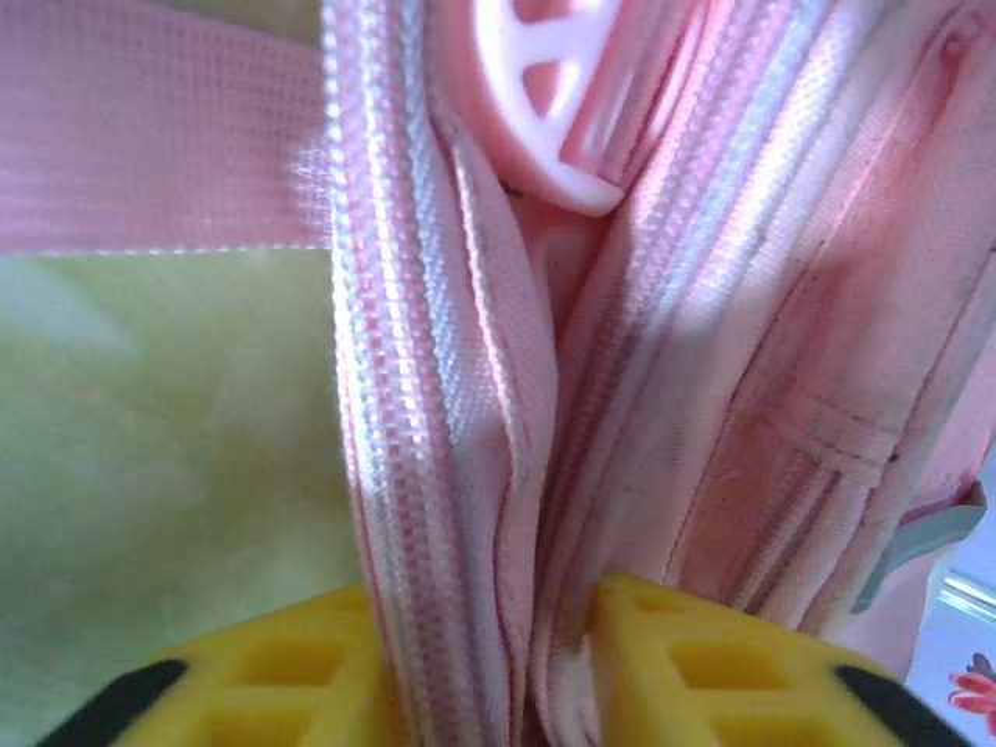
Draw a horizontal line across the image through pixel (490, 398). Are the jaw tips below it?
Yes.

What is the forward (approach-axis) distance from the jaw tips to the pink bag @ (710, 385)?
Approx. 1 centimeter.

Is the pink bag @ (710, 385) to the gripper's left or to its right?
Right!

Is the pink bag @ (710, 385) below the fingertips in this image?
No.

